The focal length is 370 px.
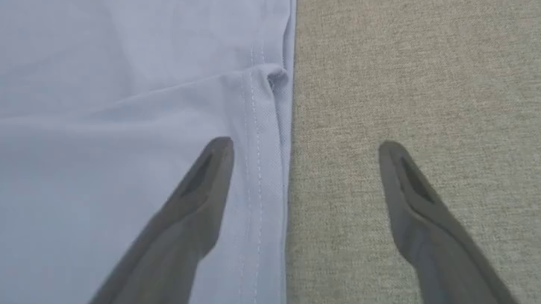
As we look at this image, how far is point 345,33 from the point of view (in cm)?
20.0

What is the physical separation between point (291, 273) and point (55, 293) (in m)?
0.114

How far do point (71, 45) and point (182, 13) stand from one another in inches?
3.32

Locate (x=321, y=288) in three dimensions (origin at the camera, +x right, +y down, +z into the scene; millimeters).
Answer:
(21, 55, 154)

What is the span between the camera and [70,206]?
0.201 m

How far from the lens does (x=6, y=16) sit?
30.7 centimetres

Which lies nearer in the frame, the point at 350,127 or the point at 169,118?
the point at 350,127

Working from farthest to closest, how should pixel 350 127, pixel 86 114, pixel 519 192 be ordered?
pixel 86 114, pixel 350 127, pixel 519 192

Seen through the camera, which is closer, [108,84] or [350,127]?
[350,127]

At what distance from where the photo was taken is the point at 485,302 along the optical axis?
0.062 m

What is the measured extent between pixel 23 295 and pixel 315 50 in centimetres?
19.2

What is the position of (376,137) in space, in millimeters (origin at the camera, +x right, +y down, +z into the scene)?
(50, -7, 170)

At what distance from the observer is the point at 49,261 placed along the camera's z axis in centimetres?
19.2

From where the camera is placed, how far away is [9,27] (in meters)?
0.297

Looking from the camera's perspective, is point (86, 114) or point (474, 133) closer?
point (474, 133)

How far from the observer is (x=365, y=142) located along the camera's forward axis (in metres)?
0.171

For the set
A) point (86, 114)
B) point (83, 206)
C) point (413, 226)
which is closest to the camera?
point (413, 226)

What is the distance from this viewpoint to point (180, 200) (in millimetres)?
86

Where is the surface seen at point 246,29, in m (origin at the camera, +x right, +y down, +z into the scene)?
(-0.014, -0.075, 0.221)

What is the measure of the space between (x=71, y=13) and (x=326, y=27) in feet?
0.663

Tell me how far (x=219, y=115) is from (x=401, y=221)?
132 mm

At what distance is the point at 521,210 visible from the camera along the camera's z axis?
14.3 cm
